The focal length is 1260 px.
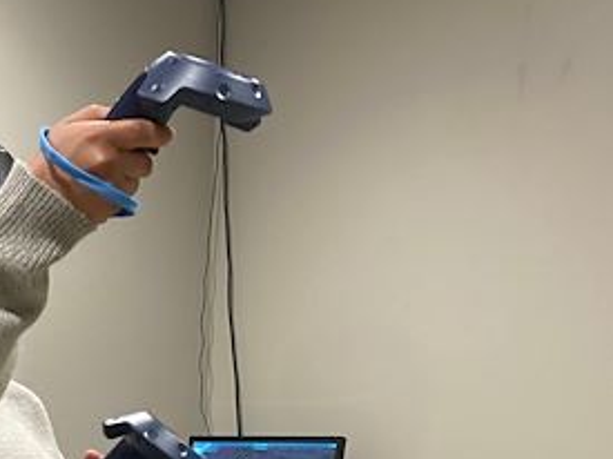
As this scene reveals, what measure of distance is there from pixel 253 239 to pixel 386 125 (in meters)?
0.49

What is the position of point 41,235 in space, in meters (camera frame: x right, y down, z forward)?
(-0.17, 0.00, 0.81)

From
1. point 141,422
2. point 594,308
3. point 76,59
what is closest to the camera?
point 141,422

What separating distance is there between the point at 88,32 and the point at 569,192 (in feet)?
4.07

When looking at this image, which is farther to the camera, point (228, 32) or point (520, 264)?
point (228, 32)

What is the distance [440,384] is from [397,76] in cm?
73

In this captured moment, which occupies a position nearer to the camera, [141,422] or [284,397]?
[141,422]

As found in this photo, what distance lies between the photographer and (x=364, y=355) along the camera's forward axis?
300 cm

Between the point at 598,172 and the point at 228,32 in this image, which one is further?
the point at 228,32

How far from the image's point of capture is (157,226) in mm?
3224

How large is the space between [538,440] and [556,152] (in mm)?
598

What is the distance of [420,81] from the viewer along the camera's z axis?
298 cm

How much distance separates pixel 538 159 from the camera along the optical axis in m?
2.75

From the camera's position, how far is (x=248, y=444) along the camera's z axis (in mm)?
2982

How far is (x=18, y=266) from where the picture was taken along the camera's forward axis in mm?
801

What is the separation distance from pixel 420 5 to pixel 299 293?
29.2 inches

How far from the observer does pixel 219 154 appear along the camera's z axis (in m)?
3.39

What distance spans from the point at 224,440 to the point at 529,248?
86 cm

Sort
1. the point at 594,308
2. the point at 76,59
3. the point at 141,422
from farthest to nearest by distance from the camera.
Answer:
1. the point at 76,59
2. the point at 594,308
3. the point at 141,422

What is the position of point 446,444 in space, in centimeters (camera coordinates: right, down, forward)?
(31, 47, 281)

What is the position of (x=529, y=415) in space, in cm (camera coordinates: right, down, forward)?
(46, 39, 269)

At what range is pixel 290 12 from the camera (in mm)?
3279

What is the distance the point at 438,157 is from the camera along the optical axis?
2.92 metres
